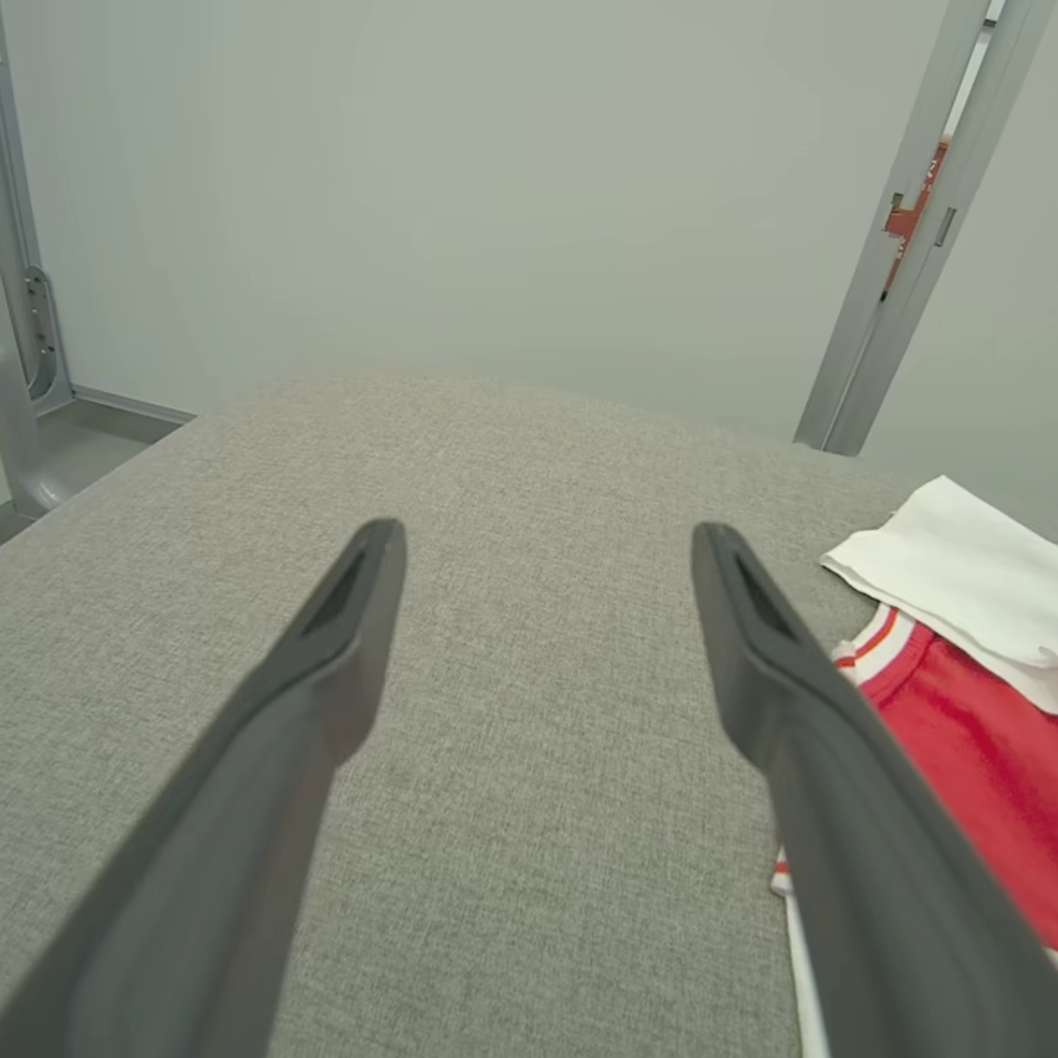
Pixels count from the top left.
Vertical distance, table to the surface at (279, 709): 0.144 m
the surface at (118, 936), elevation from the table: 0.145 m
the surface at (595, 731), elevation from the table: 0.000 m
